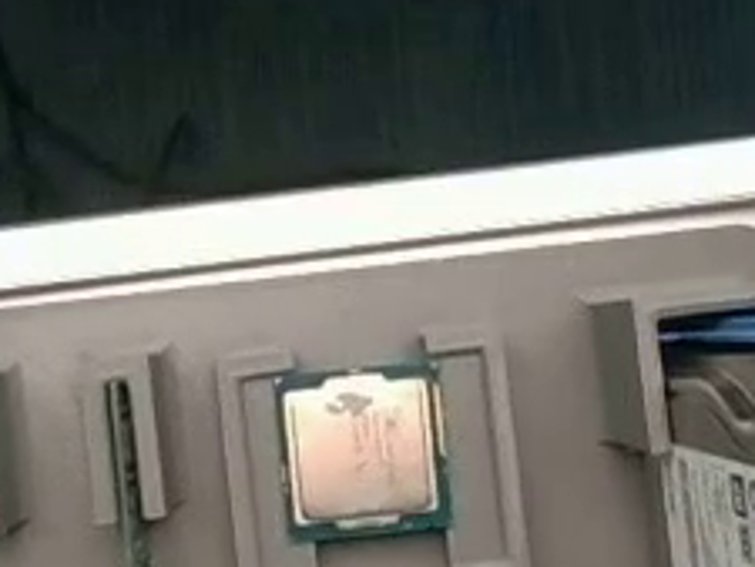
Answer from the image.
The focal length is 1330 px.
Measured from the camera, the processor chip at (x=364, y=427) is 30 cm away.
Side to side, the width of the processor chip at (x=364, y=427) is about 3 cm.
